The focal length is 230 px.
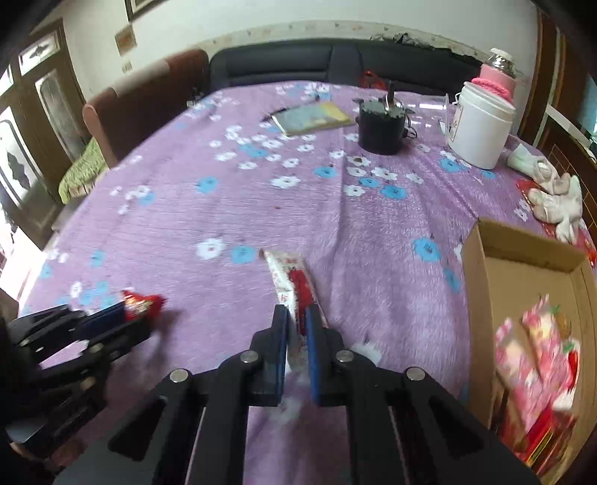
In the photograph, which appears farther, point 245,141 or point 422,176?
point 245,141

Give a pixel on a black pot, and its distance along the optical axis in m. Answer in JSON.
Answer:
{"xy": [380, 126], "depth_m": 0.220}

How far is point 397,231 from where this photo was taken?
0.577ft

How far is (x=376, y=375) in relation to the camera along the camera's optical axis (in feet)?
0.226

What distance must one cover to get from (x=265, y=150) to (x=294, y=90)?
261 millimetres

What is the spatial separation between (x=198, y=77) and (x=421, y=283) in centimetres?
174.4

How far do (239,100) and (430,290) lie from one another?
500 millimetres

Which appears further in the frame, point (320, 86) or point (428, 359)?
point (320, 86)

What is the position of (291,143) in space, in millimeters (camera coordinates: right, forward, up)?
(-6, 274, 138)

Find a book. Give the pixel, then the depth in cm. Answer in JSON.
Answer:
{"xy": [313, 117], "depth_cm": 30.5}

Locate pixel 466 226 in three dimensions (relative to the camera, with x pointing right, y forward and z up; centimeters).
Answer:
(15.9, 17.1, 2.2)

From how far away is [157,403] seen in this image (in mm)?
51

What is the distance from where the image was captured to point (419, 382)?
60 millimetres

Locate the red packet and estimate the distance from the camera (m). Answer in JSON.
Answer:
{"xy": [141, 304], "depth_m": 0.131}

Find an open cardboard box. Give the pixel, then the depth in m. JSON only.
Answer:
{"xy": [481, 269], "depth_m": 0.118}

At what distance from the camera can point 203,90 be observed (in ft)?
3.889

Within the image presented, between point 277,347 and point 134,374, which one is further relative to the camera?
point 134,374

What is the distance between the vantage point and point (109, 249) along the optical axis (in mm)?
198

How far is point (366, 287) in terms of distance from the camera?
0.152 m

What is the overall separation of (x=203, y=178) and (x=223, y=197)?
0.173 ft

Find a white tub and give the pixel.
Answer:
(481, 126)

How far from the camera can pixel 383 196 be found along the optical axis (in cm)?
19.8
